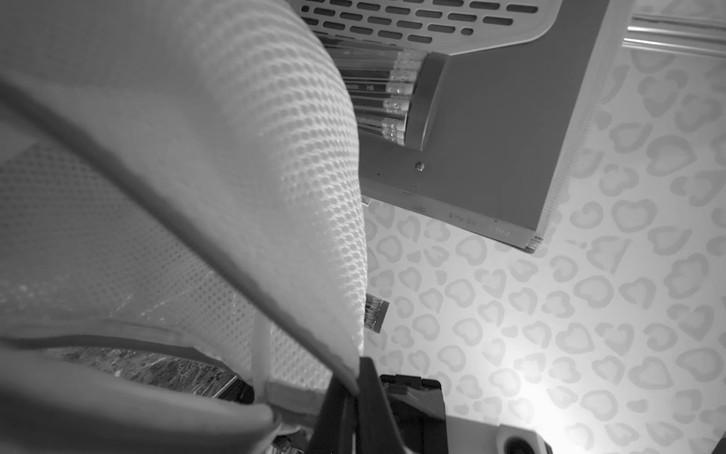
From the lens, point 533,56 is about 23 cm away.
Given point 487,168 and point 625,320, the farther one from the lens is point 625,320.
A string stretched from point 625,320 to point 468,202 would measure 61 cm.
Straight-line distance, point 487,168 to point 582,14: 14 cm.
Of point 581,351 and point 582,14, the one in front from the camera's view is point 582,14.
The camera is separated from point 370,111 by 20 cm.
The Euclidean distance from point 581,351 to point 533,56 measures 65 cm.
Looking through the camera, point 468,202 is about 24 cm away.
